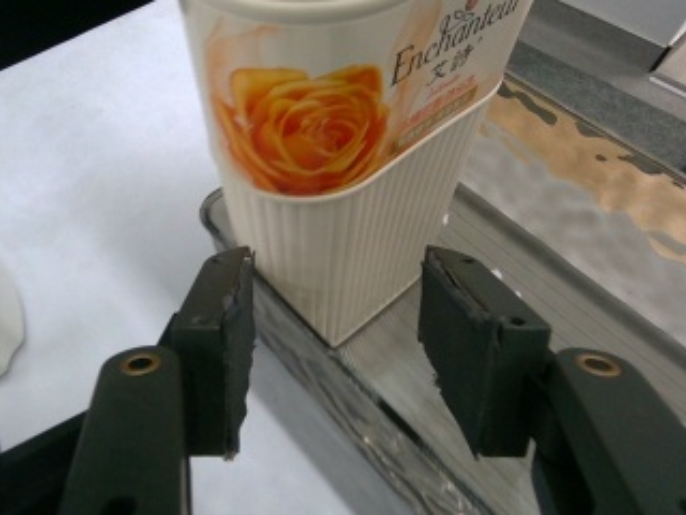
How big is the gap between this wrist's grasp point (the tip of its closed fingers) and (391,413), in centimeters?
4.7

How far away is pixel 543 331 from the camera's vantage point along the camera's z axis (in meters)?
0.07

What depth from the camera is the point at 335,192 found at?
119mm

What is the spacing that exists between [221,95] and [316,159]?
25 mm

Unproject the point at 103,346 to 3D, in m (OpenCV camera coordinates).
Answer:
(-0.116, 0.043, 0.215)

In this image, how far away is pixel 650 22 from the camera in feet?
4.32

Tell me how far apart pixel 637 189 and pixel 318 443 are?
6.80 inches

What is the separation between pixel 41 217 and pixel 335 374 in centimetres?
20.7

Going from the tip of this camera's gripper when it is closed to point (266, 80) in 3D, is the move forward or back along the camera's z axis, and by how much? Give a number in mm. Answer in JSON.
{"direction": "back", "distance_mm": 22}

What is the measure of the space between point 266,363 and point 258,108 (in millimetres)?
147

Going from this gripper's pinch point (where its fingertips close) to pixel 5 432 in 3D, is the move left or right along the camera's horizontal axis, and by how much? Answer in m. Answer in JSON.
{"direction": "left", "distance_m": 0.147}

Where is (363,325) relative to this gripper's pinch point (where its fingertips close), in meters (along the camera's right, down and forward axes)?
(0.012, 0.026, 0.115)

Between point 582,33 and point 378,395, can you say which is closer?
point 378,395

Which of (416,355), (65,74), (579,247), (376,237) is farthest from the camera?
(65,74)

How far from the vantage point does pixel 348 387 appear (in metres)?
0.15

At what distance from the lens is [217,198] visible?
170 mm

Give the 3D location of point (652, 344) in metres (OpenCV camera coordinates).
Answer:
(0.146, 0.041, 0.236)

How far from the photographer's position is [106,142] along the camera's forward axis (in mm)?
285

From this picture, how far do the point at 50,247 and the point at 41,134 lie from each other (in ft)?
0.31

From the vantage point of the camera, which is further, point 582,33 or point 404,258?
point 582,33

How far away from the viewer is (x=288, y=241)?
0.14m

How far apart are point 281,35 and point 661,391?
0.760 feet

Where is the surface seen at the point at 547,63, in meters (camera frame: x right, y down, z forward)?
(0.582, -0.557, 1.391)

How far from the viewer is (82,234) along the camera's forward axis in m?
0.25

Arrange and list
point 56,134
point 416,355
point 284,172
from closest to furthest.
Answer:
1. point 284,172
2. point 416,355
3. point 56,134

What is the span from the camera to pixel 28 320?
219 mm

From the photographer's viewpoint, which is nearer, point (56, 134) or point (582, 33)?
point (56, 134)
